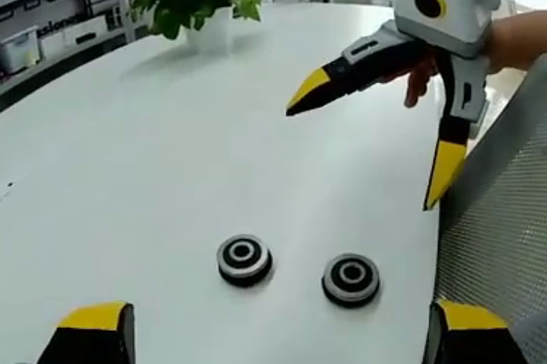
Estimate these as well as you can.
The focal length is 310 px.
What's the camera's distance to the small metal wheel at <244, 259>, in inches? About 9.0 inches.
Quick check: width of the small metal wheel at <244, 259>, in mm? It measures about 43 millimeters.
